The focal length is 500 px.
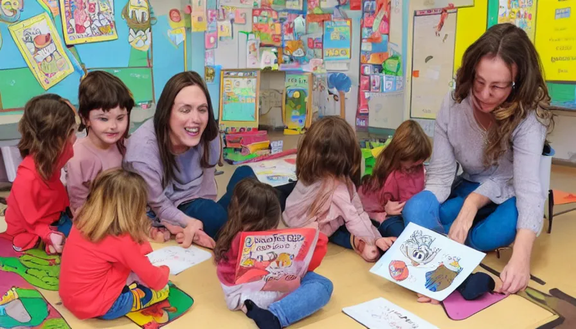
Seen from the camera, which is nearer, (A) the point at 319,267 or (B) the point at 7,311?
(B) the point at 7,311

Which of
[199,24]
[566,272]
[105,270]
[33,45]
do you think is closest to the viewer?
[105,270]

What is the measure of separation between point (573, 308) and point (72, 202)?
80.5 inches

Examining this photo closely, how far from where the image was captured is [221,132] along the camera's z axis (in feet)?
13.2

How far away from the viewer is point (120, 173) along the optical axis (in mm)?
1545

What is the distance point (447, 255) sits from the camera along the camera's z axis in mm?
1790

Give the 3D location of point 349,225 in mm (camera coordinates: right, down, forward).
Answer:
(252, 252, 2061)

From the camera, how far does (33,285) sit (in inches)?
71.6

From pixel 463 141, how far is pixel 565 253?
68cm

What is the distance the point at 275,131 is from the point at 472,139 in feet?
10.1

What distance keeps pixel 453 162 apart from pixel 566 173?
5.88 feet

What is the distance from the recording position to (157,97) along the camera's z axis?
372cm

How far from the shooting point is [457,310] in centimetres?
166

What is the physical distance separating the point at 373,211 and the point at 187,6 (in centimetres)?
228

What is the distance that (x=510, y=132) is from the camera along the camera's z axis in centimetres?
188

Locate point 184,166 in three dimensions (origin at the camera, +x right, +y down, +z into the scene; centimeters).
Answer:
(-47, 1, 228)

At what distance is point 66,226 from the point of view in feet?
7.13

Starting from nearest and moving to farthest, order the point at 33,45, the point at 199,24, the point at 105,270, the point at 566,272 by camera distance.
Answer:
the point at 105,270
the point at 566,272
the point at 33,45
the point at 199,24

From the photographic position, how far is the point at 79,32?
3.30m

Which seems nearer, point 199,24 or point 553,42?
point 553,42

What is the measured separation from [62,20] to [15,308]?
2.19 m

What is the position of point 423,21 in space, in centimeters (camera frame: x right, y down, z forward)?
(103, -109, 381)

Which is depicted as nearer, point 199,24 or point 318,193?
point 318,193
